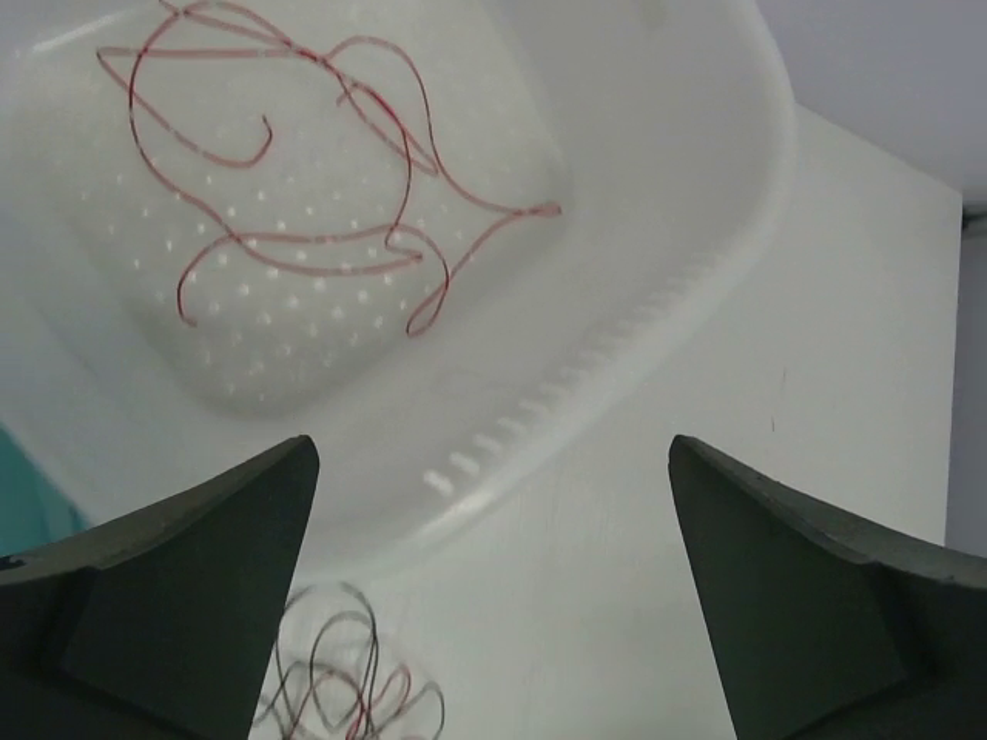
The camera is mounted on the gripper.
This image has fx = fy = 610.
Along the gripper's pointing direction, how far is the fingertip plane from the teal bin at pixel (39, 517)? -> 42 millimetres forward.
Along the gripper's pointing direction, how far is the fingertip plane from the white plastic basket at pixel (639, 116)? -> 263 millimetres forward.
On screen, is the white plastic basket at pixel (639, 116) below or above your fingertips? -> The white plastic basket at pixel (639, 116) appears above the fingertips in the photo.
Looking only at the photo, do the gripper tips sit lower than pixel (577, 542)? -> No.
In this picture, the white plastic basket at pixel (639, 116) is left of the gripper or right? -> I'm going with right.
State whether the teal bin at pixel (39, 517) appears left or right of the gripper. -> Left, I think.
